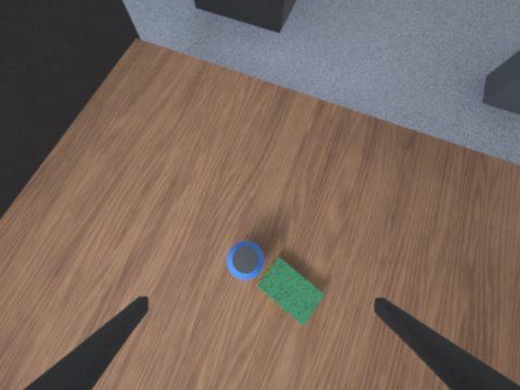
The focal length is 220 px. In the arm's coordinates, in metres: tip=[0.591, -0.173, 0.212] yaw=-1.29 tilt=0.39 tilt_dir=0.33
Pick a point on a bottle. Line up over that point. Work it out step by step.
Bottle: pixel (245, 260)
Where the gripper would land: (251, 278)
Offset right in the image ≈ -0.009 m
Offset up in the image ≈ 0.020 m
Image right, in the arm's axes = (cos(yaw), sin(yaw)) = (cos(-1.29), sin(-1.29)) = (0.277, -0.961)
Image up, in the arm's axes = (-sin(yaw), cos(yaw)) = (0.961, 0.277)
Move = offset right * image right + offset up * image up = -0.009 * (0.277, -0.961) + 0.020 * (0.961, 0.277) = (0.017, 0.014) m
New position = tip + move = (0.591, -0.173) + (0.017, 0.014) = (0.608, -0.159) m
Length of the move = sqrt(0.017^2 + 0.014^2) = 0.022 m
Lined up before the move (within 0.02 m)? 0.022 >= 0.02, so no
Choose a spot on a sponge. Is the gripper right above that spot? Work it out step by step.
Sponge: pixel (290, 290)
Where the gripper would land: (251, 278)
Offset right in the image ≈ 0.059 m
Offset up in the image ≈ -0.021 m
Image right, in the arm's axes = (cos(yaw), sin(yaw)) = (cos(-1.29), sin(-1.29)) = (0.277, -0.961)
Image up, in the arm's axes = (-sin(yaw), cos(yaw)) = (0.961, 0.277)
Move = offset right * image right + offset up * image up = 0.059 * (0.277, -0.961) + (-0.021) * (0.961, 0.277) = (-0.004, -0.063) m
New position = tip + move = (0.591, -0.173) + (-0.004, -0.063) = (0.587, -0.236) m
Length of the move = sqrt((-0.004)^2 + (-0.063)^2) = 0.063 m
Lined up (within 0.02 m)? 0.063 >= 0.02, so no
